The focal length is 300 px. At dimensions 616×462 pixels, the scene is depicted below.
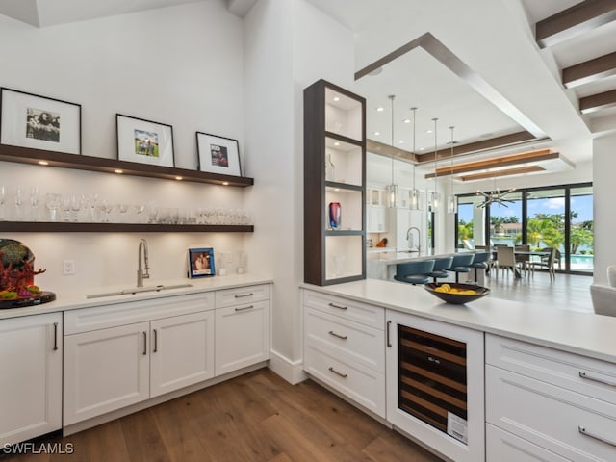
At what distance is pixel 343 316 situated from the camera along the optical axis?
2.18m

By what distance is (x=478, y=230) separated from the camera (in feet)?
34.8

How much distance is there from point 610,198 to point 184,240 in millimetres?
7189

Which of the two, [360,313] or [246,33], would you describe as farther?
[246,33]

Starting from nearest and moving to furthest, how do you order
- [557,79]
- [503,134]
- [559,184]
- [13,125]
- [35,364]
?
[35,364]
[13,125]
[557,79]
[503,134]
[559,184]

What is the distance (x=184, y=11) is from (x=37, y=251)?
253cm

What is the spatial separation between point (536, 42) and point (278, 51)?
2.51 m

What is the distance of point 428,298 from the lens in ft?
6.47

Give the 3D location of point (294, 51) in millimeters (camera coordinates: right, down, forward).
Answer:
(-121, -1554, 2570)

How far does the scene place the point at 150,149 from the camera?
8.58 ft

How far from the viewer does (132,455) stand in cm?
171

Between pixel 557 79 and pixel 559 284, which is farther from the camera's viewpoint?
pixel 559 284

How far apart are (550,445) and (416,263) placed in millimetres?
2942

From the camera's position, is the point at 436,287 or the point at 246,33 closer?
the point at 436,287

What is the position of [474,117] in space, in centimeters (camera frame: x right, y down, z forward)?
(301, -204, 535)

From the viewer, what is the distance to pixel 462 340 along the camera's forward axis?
1516 millimetres

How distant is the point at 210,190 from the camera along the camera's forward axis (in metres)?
3.03

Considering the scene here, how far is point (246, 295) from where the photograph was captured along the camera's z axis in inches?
103

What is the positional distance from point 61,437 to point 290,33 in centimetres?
338

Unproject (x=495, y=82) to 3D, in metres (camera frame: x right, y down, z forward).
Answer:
(2.25, -1.79, 3.57)

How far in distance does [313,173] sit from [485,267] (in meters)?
5.23

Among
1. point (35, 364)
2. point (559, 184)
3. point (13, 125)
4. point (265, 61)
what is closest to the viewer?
point (35, 364)

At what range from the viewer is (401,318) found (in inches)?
70.8
